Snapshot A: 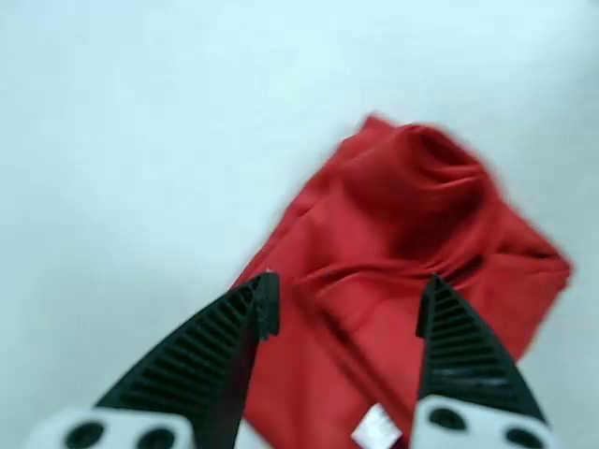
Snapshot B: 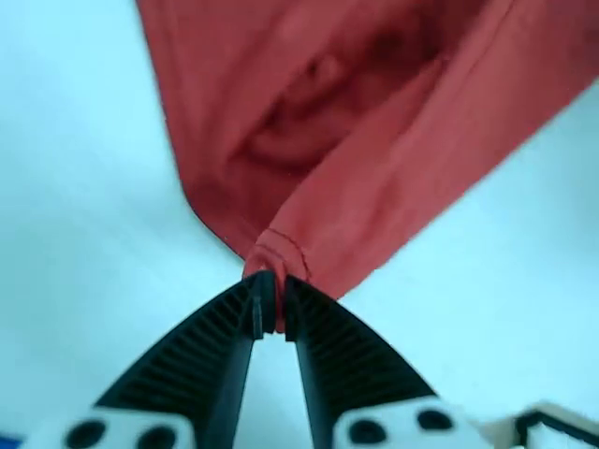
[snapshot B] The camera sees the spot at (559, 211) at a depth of 226 mm.
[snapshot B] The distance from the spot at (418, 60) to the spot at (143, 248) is 180 mm.
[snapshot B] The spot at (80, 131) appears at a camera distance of 231 mm.
